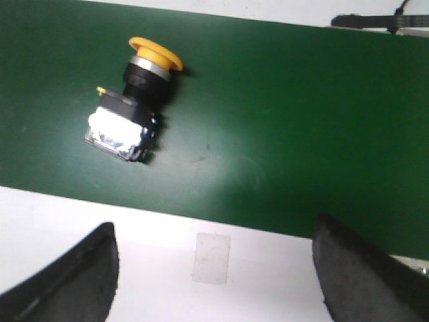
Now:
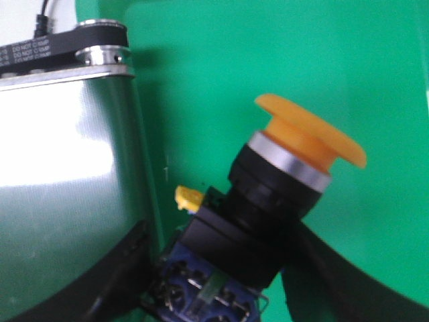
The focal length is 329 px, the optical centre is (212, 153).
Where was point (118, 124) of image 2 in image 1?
out of view
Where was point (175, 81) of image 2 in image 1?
out of view
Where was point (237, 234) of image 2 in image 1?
moved
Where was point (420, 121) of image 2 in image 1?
out of view
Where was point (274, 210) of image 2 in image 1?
moved
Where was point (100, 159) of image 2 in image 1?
out of view
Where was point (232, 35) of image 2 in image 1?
out of view
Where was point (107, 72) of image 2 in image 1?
out of view
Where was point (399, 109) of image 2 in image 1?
out of view
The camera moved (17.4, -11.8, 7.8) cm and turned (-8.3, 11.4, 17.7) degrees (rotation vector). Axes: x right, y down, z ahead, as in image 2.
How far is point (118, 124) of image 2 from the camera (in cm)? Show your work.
Same point in image 1: out of view, so can't triangulate
Depth ~ 17.0 cm
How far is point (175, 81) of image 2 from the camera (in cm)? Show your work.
Same point in image 1: out of view, so can't triangulate
Depth ~ 24.0 cm
